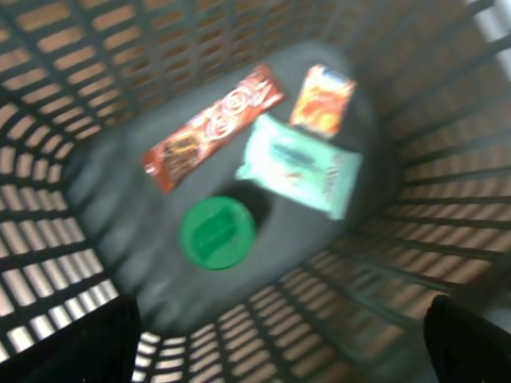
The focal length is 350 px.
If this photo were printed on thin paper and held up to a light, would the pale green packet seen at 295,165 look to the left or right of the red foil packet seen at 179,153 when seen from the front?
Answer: right
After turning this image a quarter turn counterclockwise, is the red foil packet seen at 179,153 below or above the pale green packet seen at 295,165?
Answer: below
